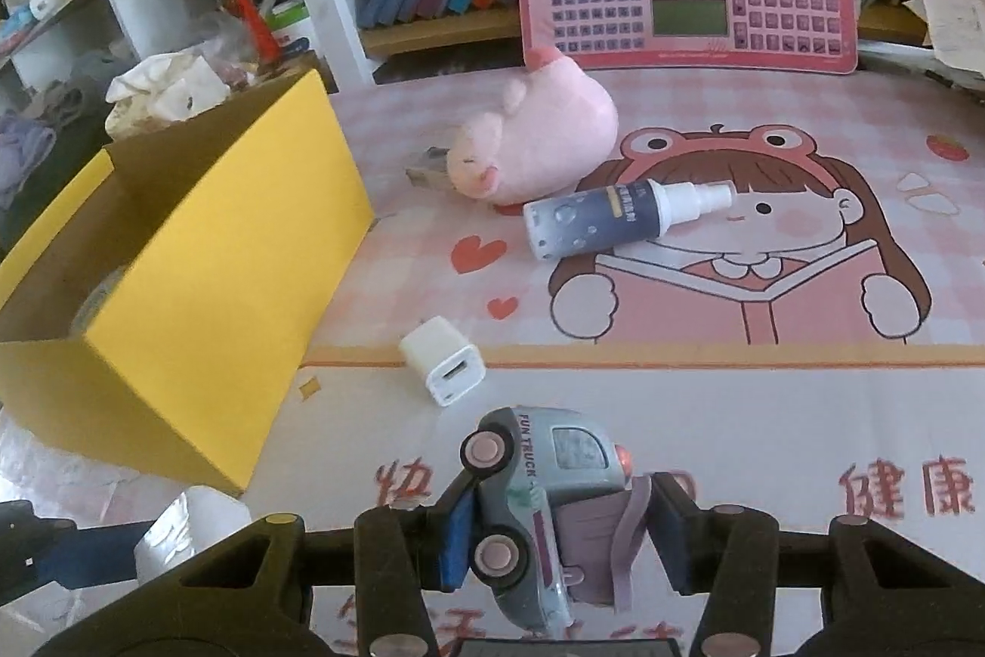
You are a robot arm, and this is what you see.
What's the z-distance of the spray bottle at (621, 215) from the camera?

0.293 m

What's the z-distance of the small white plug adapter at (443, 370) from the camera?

0.248 m

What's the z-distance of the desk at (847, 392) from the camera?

0.232 m

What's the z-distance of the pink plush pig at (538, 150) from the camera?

0.315 m

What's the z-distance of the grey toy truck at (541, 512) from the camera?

0.121 m

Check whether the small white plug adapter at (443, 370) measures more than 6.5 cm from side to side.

no

